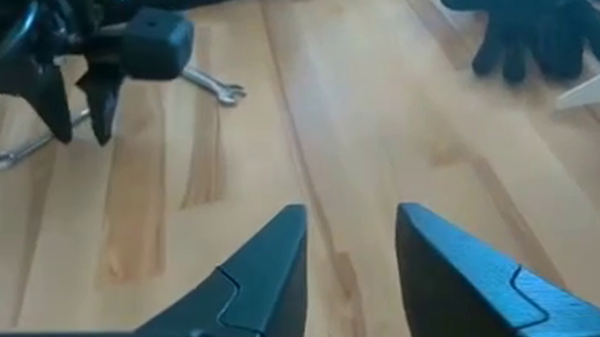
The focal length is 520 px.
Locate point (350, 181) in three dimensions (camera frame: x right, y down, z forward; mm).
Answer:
(34, 8, 354)

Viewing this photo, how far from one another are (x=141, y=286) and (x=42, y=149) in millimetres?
173

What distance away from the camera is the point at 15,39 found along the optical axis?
0.300m

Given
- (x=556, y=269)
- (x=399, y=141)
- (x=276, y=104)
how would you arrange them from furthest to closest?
(x=276, y=104) > (x=399, y=141) > (x=556, y=269)

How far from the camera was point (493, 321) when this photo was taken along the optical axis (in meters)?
0.063

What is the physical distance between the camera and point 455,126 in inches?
14.83

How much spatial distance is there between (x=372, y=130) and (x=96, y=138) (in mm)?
212

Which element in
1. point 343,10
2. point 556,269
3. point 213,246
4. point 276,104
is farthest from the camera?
point 343,10

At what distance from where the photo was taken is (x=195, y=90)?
1.477 feet

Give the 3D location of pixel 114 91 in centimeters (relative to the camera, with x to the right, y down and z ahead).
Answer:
(-13.4, -5.6, 38.2)

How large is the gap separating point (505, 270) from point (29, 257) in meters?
0.345

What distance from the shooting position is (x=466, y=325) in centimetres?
7.1

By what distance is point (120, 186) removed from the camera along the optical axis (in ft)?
1.256

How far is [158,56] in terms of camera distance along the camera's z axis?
1.144 ft

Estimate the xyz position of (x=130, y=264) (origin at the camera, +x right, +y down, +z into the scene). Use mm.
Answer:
(-105, 59, 333)

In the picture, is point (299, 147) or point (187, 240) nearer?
point (187, 240)

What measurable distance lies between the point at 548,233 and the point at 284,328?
0.274 meters

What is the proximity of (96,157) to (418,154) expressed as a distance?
24.4 cm

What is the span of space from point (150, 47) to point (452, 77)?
23.3 centimetres

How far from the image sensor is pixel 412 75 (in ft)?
1.390

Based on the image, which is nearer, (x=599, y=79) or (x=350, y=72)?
(x=599, y=79)

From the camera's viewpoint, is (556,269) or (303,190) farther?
(303,190)

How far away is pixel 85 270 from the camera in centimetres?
33.5
